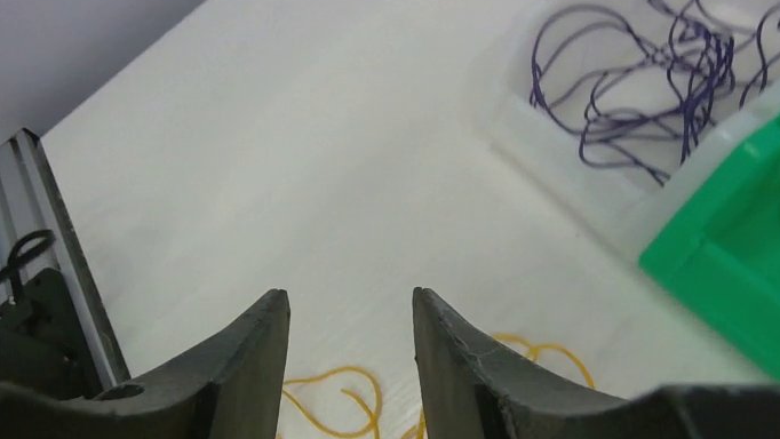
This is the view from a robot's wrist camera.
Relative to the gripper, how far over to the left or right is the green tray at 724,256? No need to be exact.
right by 0.15 m
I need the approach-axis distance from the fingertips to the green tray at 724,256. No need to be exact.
0.04 m
